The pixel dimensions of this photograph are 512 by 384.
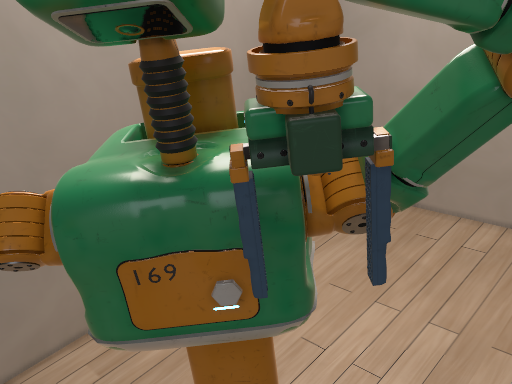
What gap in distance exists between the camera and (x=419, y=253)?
2.341m

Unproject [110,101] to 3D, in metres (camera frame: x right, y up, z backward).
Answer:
(-0.600, 0.373, -1.926)

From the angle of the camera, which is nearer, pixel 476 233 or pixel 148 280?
pixel 148 280

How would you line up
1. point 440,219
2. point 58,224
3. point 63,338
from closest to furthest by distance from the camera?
1. point 58,224
2. point 63,338
3. point 440,219

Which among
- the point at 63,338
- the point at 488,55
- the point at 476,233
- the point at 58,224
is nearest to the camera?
the point at 488,55

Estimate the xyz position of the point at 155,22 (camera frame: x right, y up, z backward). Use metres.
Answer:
(-0.082, 0.138, -0.380)

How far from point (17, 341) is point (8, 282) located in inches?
10.05

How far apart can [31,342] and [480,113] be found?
1.977m

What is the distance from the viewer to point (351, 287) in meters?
2.146

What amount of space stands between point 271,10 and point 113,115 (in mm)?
1793

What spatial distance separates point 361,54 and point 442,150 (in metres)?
2.453

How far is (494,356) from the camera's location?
5.488ft

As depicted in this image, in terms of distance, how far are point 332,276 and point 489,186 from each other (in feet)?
3.235

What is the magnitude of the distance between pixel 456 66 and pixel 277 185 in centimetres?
18.1

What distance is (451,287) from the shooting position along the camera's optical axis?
2.063 metres

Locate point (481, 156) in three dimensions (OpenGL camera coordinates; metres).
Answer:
(1.171, 0.184, -2.428)

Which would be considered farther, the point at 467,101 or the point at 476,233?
the point at 476,233

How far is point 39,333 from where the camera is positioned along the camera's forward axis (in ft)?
6.228

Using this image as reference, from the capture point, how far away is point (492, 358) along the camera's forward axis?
1.665 m

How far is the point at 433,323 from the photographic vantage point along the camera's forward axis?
186.5cm

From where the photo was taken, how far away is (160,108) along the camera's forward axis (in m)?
0.461

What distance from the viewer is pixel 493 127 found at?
380 mm

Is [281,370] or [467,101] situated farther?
[281,370]
